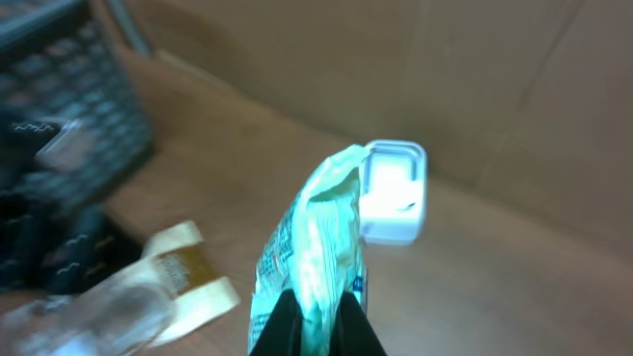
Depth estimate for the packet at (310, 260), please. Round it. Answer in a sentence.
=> The z-distance from the camera to the packet at (310, 260) is 3 in.
